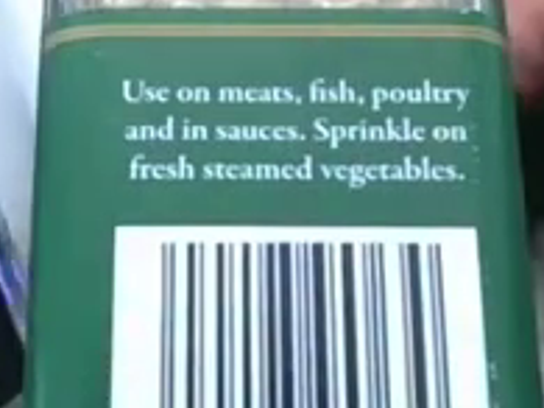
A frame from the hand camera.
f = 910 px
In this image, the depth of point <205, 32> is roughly 0.077 m.
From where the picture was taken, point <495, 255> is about 0.074 m away.
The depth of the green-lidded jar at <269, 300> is 0.069 m.
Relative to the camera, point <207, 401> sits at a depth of 0.066 m.
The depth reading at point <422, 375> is 0.068 m.
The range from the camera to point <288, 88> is 0.076 m.
